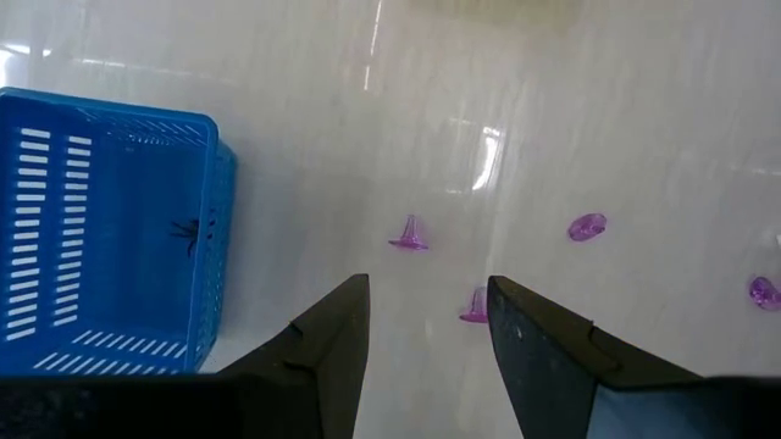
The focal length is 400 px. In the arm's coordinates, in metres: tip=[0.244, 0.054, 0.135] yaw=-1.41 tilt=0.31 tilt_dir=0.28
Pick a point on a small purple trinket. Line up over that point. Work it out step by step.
Small purple trinket: at (587, 227)
Spot straight below the gripper: (419, 245)
Error right in the image ≈ 0.107 m
Error up in the image ≈ 0.011 m
Image right, in the arm's axes = (cos(yaw), sin(yaw)) = (cos(-1.41), sin(-1.41)) = (0.160, -0.987)
Image up, in the arm's axes = (-sin(yaw), cos(yaw)) = (0.987, 0.160)
Move = error right × image right + error up × image up = 0.107 × (0.160, -0.987) + 0.011 × (0.987, 0.160) = (0.028, -0.104) m
New position = tip + move = (0.244, 0.054) + (0.028, -0.104) = (0.272, -0.050) m
Length of the move = √(0.028² + (-0.104)²) = 0.108 m
Lined up before the move (within 0.02 m)? 0.108 ≥ 0.02, so no
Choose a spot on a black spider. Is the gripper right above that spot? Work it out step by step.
Black spider: at (186, 231)
Spot straight below the gripper: (419, 245)
Error right in the image ≈ -0.148 m
Error up in the image ≈ 0.009 m
Image right, in the arm's axes = (cos(yaw), sin(yaw)) = (cos(-1.41), sin(-1.41)) = (0.160, -0.987)
Image up, in the arm's axes = (-sin(yaw), cos(yaw)) = (0.987, 0.160)
Move = error right × image right + error up × image up = -0.148 × (0.160, -0.987) + 0.009 × (0.987, 0.160) = (-0.015, 0.148) m
New position = tip + move = (0.244, 0.054) + (-0.015, 0.148) = (0.229, 0.202) m
Length of the move = √((-0.015)² + 0.148²) = 0.149 m
Lined up (within 0.02 m)? 0.149 ≥ 0.02, so no
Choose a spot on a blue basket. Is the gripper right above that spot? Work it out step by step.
Blue basket: at (117, 170)
Spot straight below the gripper: (419, 245)
Error right in the image ≈ -0.191 m
Error up in the image ≈ 0.048 m
Image right, in the arm's axes = (cos(yaw), sin(yaw)) = (cos(-1.41), sin(-1.41)) = (0.160, -0.987)
Image up, in the arm's axes = (-sin(yaw), cos(yaw)) = (0.987, 0.160)
Move = error right × image right + error up × image up = -0.191 × (0.160, -0.987) + 0.048 × (0.987, 0.160) = (0.017, 0.196) m
New position = tip + move = (0.244, 0.054) + (0.017, 0.196) = (0.261, 0.250) m
Length of the move = √(0.017² + 0.196²) = 0.197 m
Lined up (within 0.02 m)? 0.197 ≥ 0.02, so no
